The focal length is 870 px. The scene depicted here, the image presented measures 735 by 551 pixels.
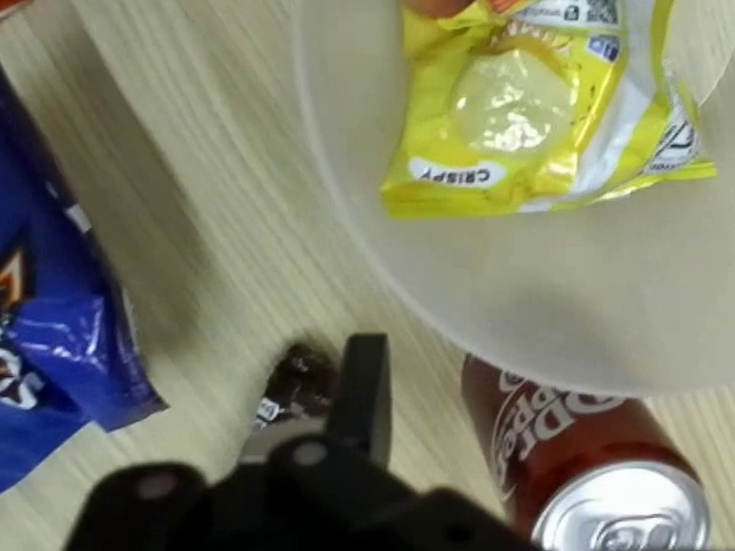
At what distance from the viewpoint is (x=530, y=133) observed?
243 millimetres

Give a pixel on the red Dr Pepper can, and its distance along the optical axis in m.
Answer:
(576, 454), 0.238 m

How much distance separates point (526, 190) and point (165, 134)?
0.394ft

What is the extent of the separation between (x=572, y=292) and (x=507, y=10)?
8.5 centimetres

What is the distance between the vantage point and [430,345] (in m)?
0.326

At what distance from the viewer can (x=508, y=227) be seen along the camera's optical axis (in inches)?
10.38

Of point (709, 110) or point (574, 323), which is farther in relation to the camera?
point (709, 110)

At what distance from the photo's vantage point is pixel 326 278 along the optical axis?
311 millimetres

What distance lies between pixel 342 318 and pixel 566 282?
0.091 m

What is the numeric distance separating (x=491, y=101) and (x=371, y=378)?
0.414 ft

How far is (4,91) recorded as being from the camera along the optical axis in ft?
0.832

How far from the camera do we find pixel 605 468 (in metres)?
0.232

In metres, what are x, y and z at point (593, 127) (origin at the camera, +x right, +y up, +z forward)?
(0.065, 0.043, 0.243)

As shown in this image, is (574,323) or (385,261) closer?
(385,261)

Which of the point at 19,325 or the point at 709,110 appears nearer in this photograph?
the point at 19,325

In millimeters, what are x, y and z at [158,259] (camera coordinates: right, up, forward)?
(-70, 5, 305)

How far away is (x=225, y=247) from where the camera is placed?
0.998ft

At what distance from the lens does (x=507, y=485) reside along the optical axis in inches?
10.11
